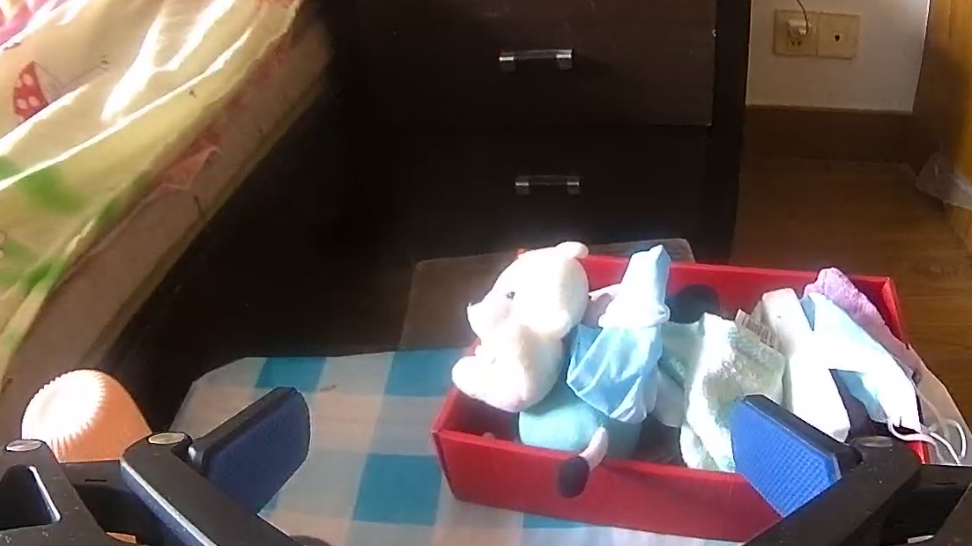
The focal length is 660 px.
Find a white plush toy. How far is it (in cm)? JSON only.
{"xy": [523, 320], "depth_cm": 35.8}
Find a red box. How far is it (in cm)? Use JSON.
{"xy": [489, 467], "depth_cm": 36.1}
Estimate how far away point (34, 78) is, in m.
0.552
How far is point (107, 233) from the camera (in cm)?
41.9
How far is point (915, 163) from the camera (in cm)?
115.7
